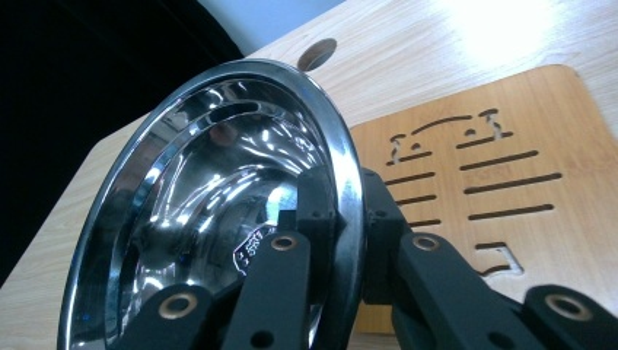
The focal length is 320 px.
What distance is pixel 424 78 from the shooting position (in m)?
0.23

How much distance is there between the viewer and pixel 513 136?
0.17 m

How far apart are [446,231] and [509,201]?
0.03 metres

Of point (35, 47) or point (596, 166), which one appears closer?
point (596, 166)

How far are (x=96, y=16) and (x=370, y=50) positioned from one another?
4.428ft

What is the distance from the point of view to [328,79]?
0.987 feet

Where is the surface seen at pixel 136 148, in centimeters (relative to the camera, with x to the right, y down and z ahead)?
(-8.6, -1.3, 15.7)

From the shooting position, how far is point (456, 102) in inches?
7.81

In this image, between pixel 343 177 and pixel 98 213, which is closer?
pixel 343 177

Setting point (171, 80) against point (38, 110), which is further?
point (171, 80)

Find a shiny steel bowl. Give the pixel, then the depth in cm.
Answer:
[197,219], 16.1 cm

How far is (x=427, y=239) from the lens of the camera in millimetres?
69

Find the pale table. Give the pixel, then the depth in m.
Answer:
[407, 59], 0.254 m

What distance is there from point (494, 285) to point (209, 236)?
0.429 ft

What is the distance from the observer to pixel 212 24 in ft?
5.38

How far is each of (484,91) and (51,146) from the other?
1290 mm

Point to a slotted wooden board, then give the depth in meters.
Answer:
(481, 168), 0.166 meters

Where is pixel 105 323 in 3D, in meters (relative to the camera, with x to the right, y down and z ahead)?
(-0.089, 0.065, 0.138)

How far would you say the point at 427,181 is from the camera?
179 mm

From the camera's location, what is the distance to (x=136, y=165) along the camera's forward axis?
0.526ft
